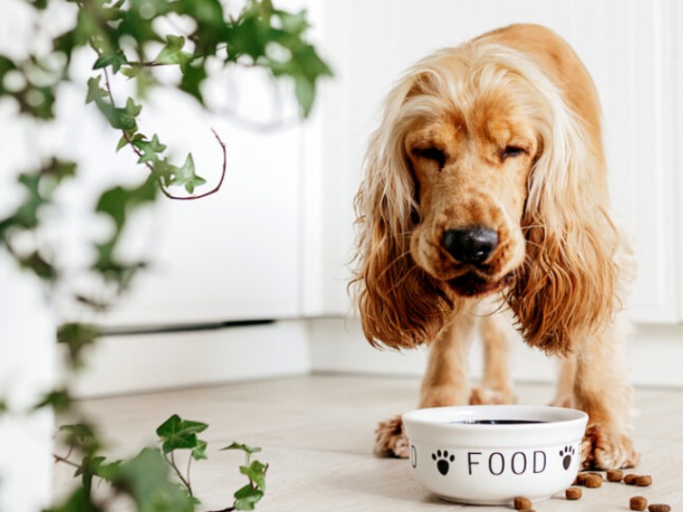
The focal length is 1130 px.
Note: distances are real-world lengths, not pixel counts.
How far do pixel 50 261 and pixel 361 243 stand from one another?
1.12 meters

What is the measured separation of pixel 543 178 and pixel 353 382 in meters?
1.43

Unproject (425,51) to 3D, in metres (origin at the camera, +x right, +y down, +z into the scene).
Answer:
(0.23, -0.56, 3.08)

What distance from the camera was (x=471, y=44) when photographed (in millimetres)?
1869

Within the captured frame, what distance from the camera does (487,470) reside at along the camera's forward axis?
1.35 meters

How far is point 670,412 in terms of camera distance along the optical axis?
2310mm

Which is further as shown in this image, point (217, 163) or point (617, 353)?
point (217, 163)

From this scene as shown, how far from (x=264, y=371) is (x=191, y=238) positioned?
1.74 ft

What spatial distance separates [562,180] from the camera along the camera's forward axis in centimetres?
173

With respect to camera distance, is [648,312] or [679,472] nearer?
[679,472]

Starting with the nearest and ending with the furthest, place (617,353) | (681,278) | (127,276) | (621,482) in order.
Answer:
1. (127,276)
2. (621,482)
3. (617,353)
4. (681,278)

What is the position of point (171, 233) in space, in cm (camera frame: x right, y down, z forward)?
(-40, -5, 274)

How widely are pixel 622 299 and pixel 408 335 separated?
16.0 inches

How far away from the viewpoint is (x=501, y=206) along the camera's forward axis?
1.62 m

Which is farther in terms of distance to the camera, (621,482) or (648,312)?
(648,312)

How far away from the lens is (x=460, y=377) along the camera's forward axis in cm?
199

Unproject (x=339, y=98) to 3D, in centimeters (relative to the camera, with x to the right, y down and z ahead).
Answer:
(-1, -45, 321)

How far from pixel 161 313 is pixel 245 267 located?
31cm

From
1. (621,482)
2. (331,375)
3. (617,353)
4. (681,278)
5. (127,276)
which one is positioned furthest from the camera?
(331,375)

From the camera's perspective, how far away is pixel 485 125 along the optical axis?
166 centimetres

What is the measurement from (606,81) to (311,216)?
0.90 meters

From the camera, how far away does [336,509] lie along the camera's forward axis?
1.39 m

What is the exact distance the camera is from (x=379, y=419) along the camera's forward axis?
227 cm
